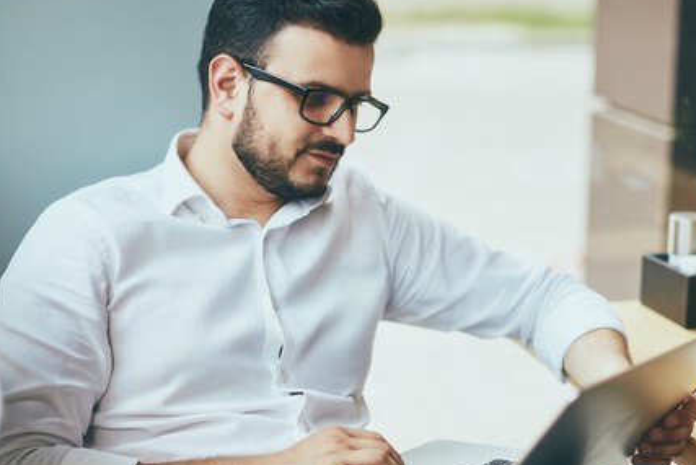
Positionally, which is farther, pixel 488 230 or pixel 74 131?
pixel 488 230

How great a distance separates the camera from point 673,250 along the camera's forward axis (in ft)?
5.90

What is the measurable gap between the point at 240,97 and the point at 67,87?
29 centimetres

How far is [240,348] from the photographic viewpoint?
4.89 ft

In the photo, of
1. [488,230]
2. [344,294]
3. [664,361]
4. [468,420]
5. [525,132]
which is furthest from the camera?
[525,132]

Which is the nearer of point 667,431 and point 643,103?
point 667,431

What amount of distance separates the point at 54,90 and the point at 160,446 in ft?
1.77

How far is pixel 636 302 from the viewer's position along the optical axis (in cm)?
182

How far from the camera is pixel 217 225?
1513mm

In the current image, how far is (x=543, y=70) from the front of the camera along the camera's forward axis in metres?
9.43

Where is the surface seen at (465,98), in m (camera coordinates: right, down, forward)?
(0.81, -0.92, 8.22)

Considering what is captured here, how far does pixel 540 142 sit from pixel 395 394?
13.1 ft

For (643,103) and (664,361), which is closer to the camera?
(664,361)

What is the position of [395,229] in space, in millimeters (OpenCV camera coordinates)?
(67, -5, 1697)

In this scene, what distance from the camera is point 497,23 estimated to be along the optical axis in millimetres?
10247

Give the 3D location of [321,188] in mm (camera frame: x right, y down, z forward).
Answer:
(-34, -57, 1545)

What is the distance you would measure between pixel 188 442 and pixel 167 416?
41mm

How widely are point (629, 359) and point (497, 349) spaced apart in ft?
6.76

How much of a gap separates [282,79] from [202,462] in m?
0.48

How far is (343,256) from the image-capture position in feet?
5.31

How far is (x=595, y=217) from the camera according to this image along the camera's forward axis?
379 centimetres

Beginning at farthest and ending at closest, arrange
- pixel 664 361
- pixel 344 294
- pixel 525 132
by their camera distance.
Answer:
pixel 525 132 → pixel 344 294 → pixel 664 361

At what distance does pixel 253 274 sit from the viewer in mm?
1525
